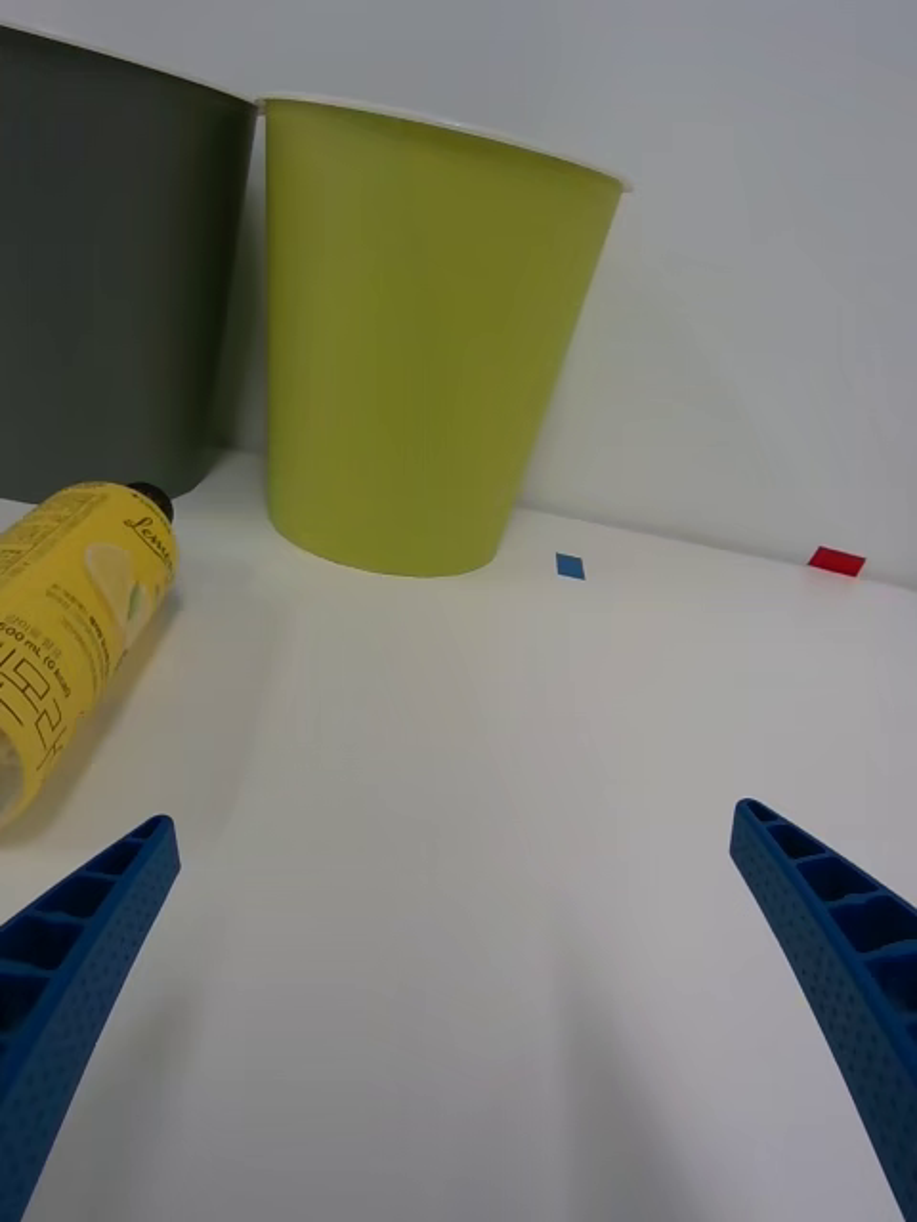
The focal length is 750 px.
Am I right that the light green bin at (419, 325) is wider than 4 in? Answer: Yes
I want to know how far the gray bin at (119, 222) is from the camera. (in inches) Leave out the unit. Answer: 14.7
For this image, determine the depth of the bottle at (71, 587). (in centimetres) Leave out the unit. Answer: 25.4
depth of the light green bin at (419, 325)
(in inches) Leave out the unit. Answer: 14.6
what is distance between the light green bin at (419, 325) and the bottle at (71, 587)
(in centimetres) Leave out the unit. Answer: 21.1
